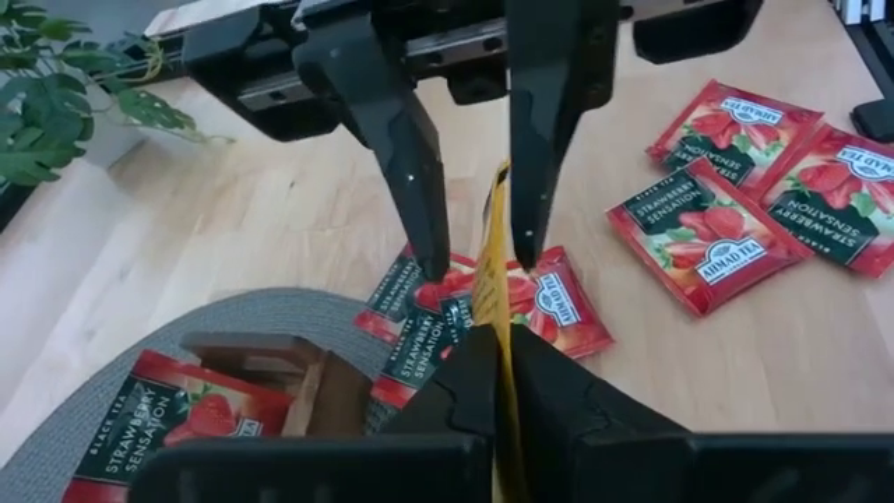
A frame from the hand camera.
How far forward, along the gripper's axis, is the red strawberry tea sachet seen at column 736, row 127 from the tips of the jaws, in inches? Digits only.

6.9

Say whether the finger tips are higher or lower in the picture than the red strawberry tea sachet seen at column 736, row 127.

lower

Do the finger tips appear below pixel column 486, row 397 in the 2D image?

no

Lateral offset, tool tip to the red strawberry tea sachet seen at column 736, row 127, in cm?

right by 15.6

